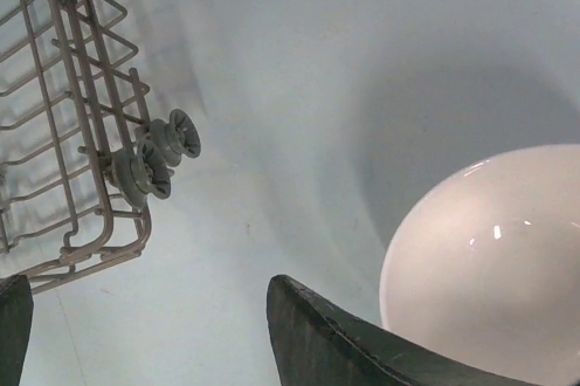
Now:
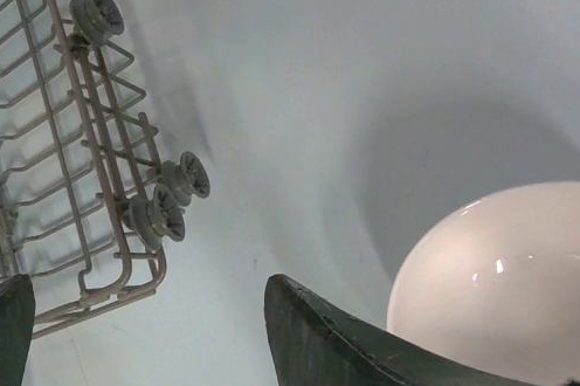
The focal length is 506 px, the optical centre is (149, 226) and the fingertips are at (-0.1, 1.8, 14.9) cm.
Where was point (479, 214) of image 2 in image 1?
[478, 178]
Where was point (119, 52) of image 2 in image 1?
[112, 4]
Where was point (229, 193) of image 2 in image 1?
[223, 156]
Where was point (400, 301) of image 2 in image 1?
[393, 267]
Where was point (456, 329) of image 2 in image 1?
[449, 296]
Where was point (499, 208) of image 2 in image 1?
[499, 172]
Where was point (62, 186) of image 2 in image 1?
[51, 146]
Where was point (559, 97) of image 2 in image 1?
[565, 59]
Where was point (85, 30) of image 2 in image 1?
out of view
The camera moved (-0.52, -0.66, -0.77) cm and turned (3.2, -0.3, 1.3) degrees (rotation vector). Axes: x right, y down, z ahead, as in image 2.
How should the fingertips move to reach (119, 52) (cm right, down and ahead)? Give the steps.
Same point in image 1: (112, 4)
Lens distortion: small
With the camera's turn undone = (112, 4) rotated by (-3.2, 0.3, -1.3) degrees = (111, 38)
Shift in y = 38 - 52 = -14 px
Pixels from centre = 38 - 226 = -188 px
Depth = (focal length * move down - pixels from centre * move ahead) / shift = (506 * (-0.66) - (-188) * (-0.77)) / (-14) = (-333.96 - 144.76) / (-14) = -478.72 / (-14) = 34.2 cm
Right of the camera = (x - centre x) * depth / focal length = (119 - 149) * 34.2 / 506 = -2.0 cm
Down from the camera = (y - centre y) * depth / focal length = (52 - 226) * 34.2 / 506 = -11.8 cm
From the fingertips = (right, down, depth) - fingertips = (-2.0, -11.8, 34.2) - (-0.1, 1.8, 14.9) = (-1.9, -13.6, 19.3) cm
Would the fingertips close on that exact spot? no
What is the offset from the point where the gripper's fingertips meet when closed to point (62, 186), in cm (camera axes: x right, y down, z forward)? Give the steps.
Same point in image 1: (51, 146)
Lens distortion: small
With the camera's turn undone = (51, 146) rotated by (-3.2, 0.3, -1.3) degrees = (53, 177)
Shift in x = 53 - 62 = -9 px, too small to triangulate
Depth by eye: about 37.7 cm
Right of the camera = (x - centre x) * depth / focal length = (62 - 149) * 37.7 / 506 = -6.5 cm
Down from the camera = (y - centre y) * depth / focal length = (186 - 226) * 37.7 / 506 = -3.0 cm
From the fingertips = (right, down, depth) - fingertips = (-6.5, -3.0, 37.7) - (-0.1, 1.8, 14.9) = (-6.4, -4.8, 22.8) cm
Would the fingertips close on that exact spot? no
